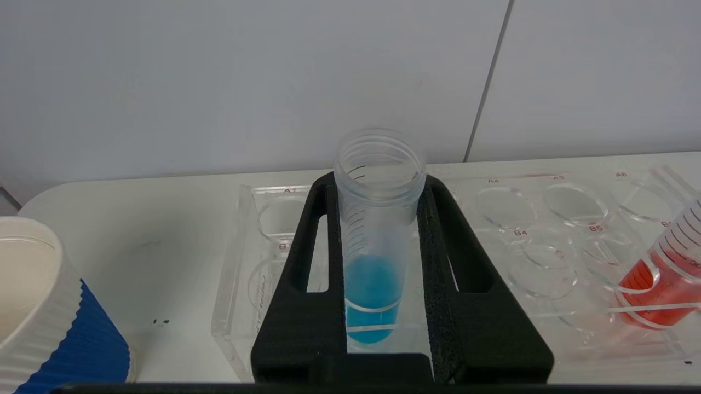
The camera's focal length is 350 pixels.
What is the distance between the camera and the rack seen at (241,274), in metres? It's about 0.246 metres away.
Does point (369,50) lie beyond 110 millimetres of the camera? Yes.
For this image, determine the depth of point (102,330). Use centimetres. About 17.5 centimetres from the camera.
